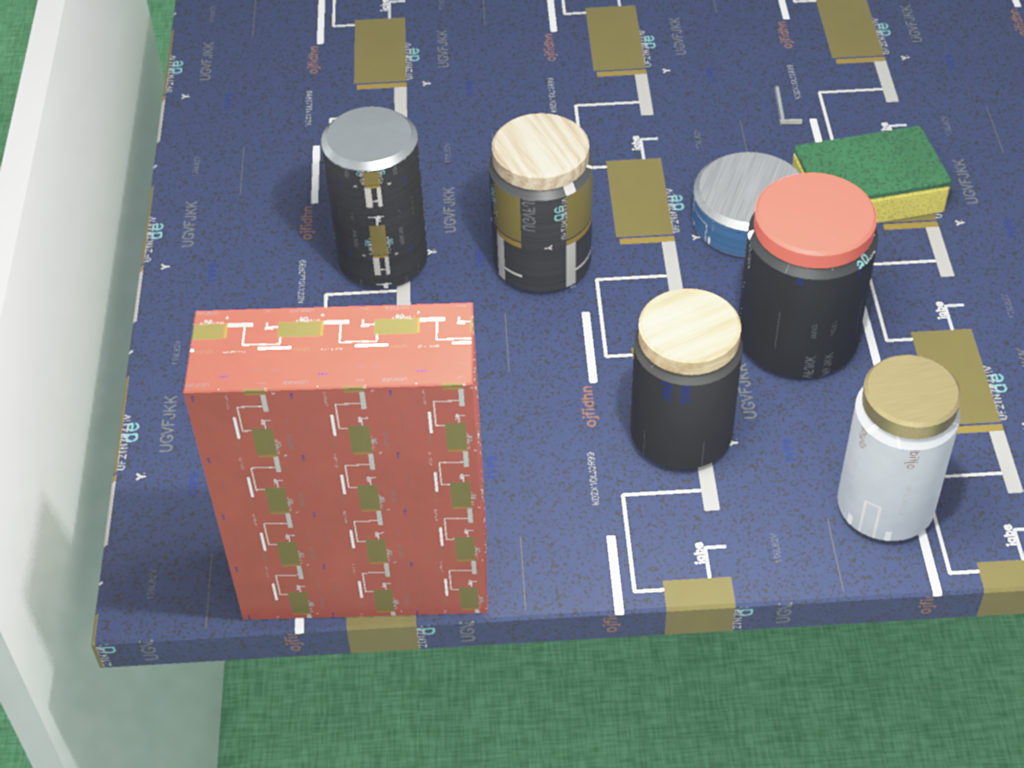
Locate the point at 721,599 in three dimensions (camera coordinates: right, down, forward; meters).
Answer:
(0.130, 0.133, 1.038)

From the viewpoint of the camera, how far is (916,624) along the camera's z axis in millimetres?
1803

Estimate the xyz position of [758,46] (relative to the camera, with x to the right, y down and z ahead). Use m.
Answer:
(0.205, -0.281, 1.396)

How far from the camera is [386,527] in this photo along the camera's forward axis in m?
0.966

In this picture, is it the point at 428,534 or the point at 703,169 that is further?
the point at 703,169

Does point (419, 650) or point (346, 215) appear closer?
point (346, 215)

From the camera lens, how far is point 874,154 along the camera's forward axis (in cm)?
125.6

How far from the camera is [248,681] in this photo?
177.7 centimetres

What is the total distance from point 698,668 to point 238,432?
3.211 ft

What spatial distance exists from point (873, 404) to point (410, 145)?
1.201 ft

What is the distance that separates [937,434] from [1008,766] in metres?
0.828

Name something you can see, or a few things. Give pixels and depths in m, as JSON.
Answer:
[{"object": "hex key", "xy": [781, 110], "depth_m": 1.335}, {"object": "can", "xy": [375, 196], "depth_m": 1.148}]

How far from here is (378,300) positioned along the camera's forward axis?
1214 millimetres

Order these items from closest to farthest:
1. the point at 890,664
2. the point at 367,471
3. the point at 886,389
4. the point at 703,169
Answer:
the point at 367,471 < the point at 886,389 < the point at 703,169 < the point at 890,664

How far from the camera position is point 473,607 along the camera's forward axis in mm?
1030

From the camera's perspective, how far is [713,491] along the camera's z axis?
1.093 metres

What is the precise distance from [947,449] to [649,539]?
7.65 inches

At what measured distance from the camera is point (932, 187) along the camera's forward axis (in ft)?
4.053
